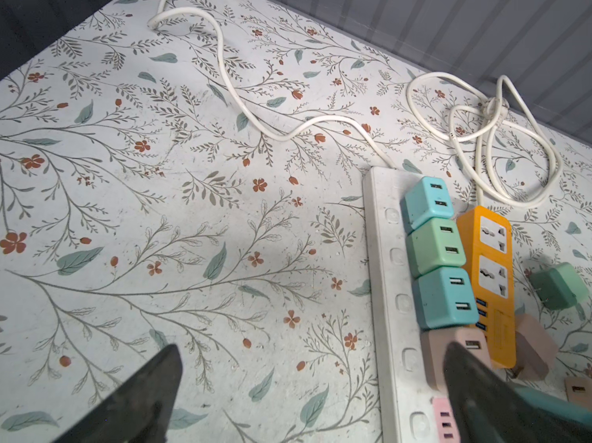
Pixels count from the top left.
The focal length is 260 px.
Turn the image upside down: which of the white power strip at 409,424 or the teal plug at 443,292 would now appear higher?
The white power strip

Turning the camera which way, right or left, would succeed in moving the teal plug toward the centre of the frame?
Right

